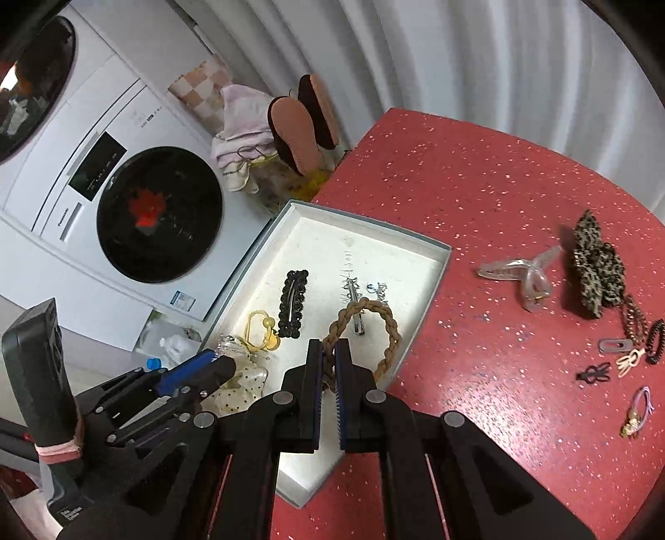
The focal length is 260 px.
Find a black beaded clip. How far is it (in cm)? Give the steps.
Pixel: (291, 298)
Edges: (287, 337), (296, 271)
Size in the image = √((296 − 287)² + (337 − 271)²) = 67 px
Actual size ≈ 7.8 cm
Distance from the camera = focal length × actual size ÷ size in the image = 260 × 7.8 ÷ 67 = 30.3 cm
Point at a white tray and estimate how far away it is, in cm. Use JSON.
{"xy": [326, 242], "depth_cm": 30.9}
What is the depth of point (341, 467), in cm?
20.5
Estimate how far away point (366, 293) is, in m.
0.264
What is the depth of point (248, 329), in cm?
30.2
